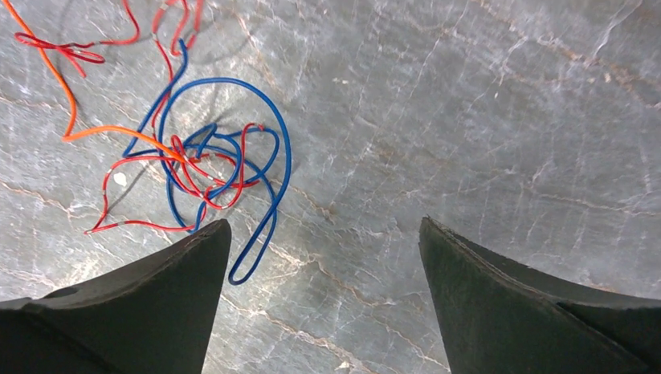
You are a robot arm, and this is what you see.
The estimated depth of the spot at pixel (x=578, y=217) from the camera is 0.174 meters.
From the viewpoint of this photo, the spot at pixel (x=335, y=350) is 0.192 meters away.
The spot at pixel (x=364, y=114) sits 0.171 meters from the camera.
